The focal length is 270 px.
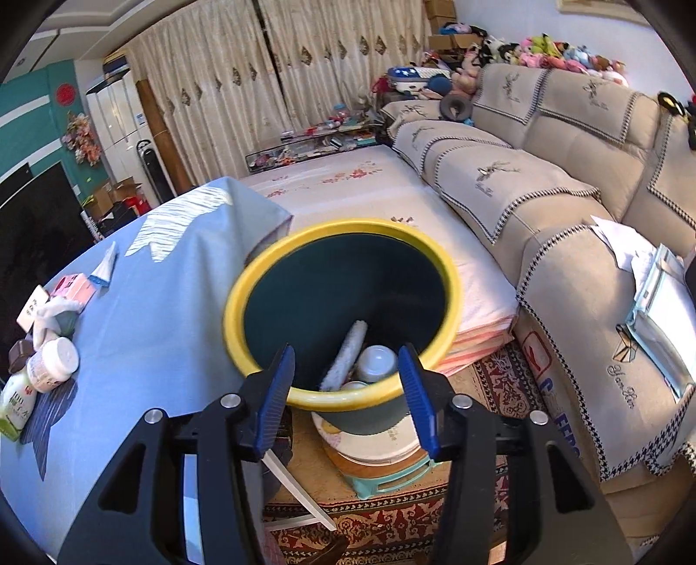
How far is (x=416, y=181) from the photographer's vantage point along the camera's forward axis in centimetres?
151.0

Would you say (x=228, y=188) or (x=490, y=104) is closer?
(x=228, y=188)

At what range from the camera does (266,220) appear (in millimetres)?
462

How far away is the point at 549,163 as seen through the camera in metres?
0.87

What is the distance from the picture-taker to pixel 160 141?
6.412 ft

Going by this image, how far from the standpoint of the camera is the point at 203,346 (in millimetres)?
182

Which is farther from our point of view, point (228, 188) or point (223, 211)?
point (228, 188)

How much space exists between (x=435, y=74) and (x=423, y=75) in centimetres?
10.5

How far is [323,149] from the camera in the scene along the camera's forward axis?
220.7cm

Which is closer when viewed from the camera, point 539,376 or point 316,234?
point 316,234

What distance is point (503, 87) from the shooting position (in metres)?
1.13

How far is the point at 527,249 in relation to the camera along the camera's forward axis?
0.65m

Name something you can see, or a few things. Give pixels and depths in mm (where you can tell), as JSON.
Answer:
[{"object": "white cup", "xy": [376, 363], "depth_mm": 400}, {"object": "white foam net sleeve", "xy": [346, 352]}, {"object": "patterned rug", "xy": [392, 522]}]

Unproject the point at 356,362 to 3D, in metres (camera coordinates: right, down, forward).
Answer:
(0.017, 0.124, 0.411)

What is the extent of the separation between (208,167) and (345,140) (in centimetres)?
151.1

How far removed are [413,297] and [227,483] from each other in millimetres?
305

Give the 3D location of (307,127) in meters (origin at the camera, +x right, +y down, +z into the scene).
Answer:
(-0.398, -1.660, 2.459)

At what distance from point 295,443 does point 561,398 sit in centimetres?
83.6
